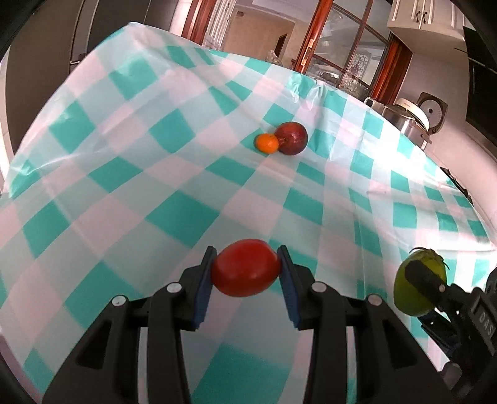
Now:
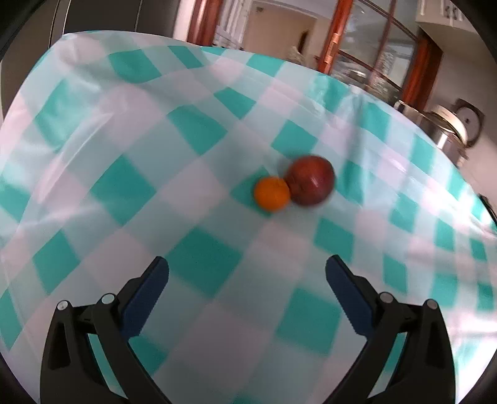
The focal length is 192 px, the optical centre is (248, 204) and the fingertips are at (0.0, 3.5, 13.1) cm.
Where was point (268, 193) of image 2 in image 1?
[265, 142]
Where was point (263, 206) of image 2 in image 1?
[262, 150]
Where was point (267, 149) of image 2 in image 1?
[261, 120]
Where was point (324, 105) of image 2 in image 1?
[298, 93]
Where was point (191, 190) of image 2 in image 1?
[216, 138]
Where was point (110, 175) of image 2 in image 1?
[166, 120]
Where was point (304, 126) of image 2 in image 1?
[285, 107]
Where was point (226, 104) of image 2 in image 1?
[233, 91]
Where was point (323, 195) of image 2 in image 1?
[300, 148]
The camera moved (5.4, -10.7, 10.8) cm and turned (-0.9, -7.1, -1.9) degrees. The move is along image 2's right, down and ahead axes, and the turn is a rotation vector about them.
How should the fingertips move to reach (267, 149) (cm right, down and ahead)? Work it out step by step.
In image 1: (261, 120)
Lens distortion: too large to triangulate
Depth by eye ≈ 28.6 cm
Right of the camera ≈ 3.0 cm
Down from the camera ≈ -8.5 cm
Offset = (right, down, depth) - fingertips = (3.0, -8.5, 28.6) - (0.0, 3.5, 13.1) = (3.0, -12.0, 15.5) cm
Would the fingertips close on that exact spot? no
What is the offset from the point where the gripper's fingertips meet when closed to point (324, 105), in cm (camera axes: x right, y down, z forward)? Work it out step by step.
In image 1: (298, 93)
Lens distortion: too large to triangulate
Depth by eye ≈ 26.5 cm
Right of the camera ≈ 12.5 cm
Down from the camera ≈ -16.2 cm
Offset = (right, down, depth) - fingertips = (12.5, -16.2, 26.5) - (0.0, 3.5, 13.1) = (12.5, -19.7, 13.4) cm
Would the fingertips close on that exact spot? no
